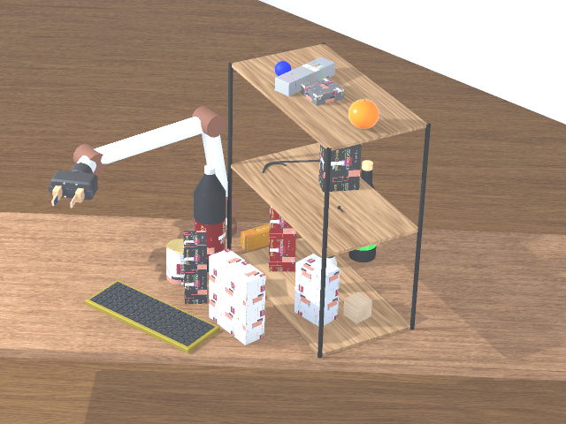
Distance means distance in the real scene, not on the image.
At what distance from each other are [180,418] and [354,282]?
45.18 inches

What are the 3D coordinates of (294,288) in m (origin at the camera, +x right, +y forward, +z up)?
(0.033, 4.377, -0.209)

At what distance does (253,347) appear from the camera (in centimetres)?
415.1

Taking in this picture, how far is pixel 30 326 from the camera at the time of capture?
4.209m

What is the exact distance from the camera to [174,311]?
13.956ft

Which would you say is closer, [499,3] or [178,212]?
[178,212]

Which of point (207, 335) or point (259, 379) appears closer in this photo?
point (207, 335)

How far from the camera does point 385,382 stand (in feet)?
18.019

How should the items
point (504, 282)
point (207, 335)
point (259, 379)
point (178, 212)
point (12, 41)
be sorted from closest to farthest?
point (207, 335) → point (504, 282) → point (259, 379) → point (178, 212) → point (12, 41)

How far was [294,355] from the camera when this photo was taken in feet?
13.535

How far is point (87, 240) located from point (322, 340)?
2.807 ft

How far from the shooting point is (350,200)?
13.770 feet

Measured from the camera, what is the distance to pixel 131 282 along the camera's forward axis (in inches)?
173.19

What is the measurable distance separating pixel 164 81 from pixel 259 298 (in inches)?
135.86

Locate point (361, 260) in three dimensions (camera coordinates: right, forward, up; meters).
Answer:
(0.220, 4.508, -0.136)

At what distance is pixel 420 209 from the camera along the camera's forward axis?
4.045 meters

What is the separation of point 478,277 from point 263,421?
45.39 inches
